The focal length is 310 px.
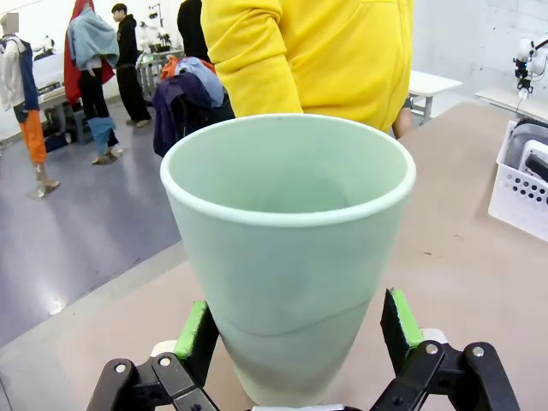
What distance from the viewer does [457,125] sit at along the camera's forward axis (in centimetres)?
64.0

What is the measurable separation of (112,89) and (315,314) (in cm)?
519.8

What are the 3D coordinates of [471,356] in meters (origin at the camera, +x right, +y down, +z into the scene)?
(0.065, 0.049, 0.080)

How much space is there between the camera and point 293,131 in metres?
0.122

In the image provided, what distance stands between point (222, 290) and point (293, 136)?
67mm

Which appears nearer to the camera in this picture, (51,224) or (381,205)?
(381,205)

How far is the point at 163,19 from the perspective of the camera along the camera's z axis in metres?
3.545

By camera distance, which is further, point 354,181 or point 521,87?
point 521,87

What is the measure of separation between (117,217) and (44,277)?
0.657 meters

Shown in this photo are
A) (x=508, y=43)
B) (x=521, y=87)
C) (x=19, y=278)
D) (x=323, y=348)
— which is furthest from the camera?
(x=508, y=43)

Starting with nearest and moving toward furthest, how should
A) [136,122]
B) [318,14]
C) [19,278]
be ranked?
[318,14] → [19,278] → [136,122]

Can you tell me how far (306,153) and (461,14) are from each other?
375.8 centimetres

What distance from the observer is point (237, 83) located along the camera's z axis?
16.35 inches

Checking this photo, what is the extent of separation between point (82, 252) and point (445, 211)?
75.12 inches

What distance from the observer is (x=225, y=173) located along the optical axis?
0.391 ft

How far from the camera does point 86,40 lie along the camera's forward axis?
2.065 m

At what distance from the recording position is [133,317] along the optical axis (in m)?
0.239

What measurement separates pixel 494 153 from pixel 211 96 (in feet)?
5.774

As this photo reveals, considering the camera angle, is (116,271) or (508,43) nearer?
(116,271)

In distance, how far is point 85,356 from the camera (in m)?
0.200

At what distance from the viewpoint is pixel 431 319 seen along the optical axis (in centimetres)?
22.4

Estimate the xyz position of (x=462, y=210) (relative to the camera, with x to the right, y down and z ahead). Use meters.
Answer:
(0.244, 0.000, 0.352)

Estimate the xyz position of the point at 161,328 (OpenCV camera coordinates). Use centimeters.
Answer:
(-9.3, 9.7, 23.0)
